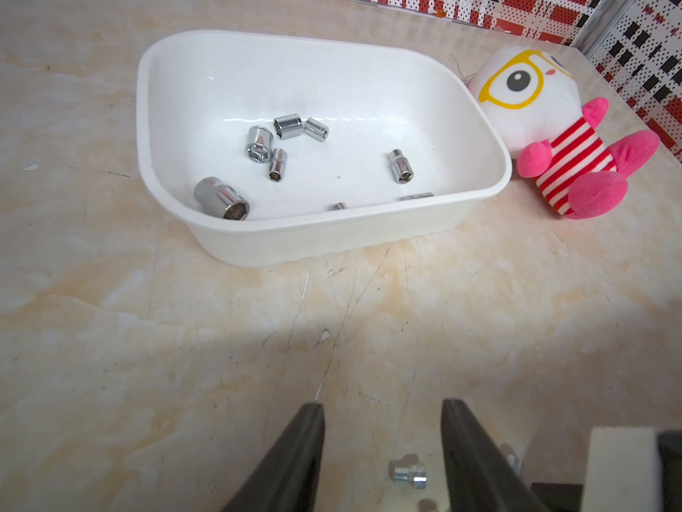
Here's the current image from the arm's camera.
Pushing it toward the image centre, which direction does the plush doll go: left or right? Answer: left
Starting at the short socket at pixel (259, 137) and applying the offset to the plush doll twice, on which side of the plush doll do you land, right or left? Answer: right
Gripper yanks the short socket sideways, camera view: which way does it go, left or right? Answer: right
